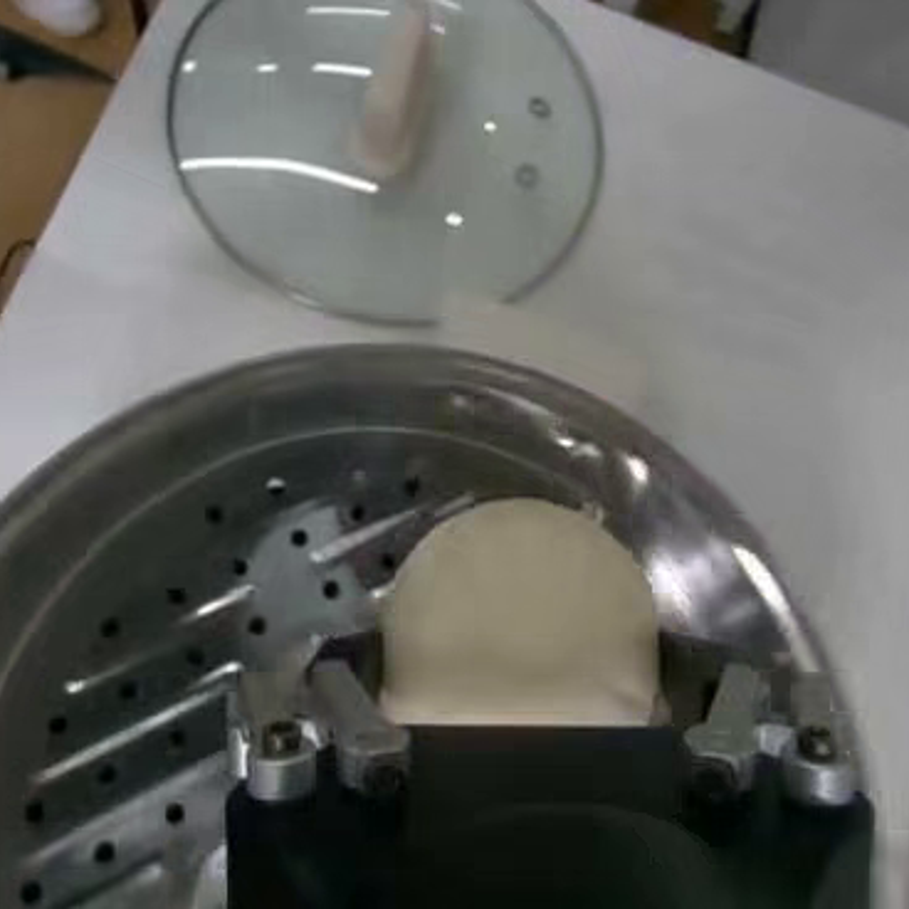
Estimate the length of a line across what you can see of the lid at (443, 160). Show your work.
True size ≈ 27.3 cm
Edge pixels: (176, 160), (599, 160)
Size in the image = 599 - 176 = 423 px
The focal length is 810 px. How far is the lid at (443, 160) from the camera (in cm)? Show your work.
Depth = focal length * true size / size in the image = 810 * 27.3 / 423 = 52.3 cm
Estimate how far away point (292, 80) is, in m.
0.53
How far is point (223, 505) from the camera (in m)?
0.31
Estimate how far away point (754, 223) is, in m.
0.56
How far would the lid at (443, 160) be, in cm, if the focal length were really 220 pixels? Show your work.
Depth = focal length * true size / size in the image = 220 * 27.3 / 423 = 14.2 cm
